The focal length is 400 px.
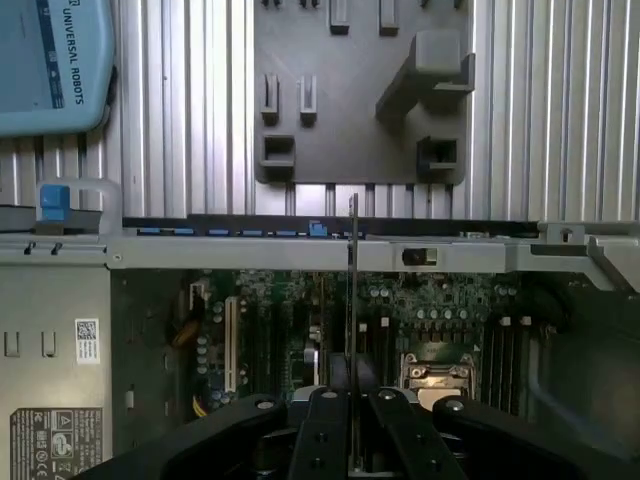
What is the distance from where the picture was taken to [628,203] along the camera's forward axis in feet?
1.325

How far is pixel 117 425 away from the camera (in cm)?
22.9

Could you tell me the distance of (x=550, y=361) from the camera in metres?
0.358

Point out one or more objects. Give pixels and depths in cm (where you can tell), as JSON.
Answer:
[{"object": "ram", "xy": [354, 269]}, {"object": "case wall", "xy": [250, 250], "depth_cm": 21.6}, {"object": "light blue pendant", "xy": [55, 60], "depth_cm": 33.5}]

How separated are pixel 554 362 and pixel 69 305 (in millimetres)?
383

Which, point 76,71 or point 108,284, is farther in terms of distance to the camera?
point 76,71

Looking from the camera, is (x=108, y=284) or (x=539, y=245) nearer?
(x=108, y=284)

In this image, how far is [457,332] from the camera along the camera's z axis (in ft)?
1.235

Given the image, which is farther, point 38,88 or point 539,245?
point 38,88

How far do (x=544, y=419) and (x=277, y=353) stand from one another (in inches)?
10.08

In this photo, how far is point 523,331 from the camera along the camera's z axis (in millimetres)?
381

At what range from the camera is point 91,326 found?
8.60 inches

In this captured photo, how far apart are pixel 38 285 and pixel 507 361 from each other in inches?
15.35

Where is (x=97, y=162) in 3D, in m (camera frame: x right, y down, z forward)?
(-0.212, -0.078, 0.373)

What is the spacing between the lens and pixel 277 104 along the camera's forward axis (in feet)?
1.180

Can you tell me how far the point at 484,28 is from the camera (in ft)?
1.277

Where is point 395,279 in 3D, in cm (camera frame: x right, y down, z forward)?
(7.2, 3.3, 37.5)

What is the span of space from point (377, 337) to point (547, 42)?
0.342 meters
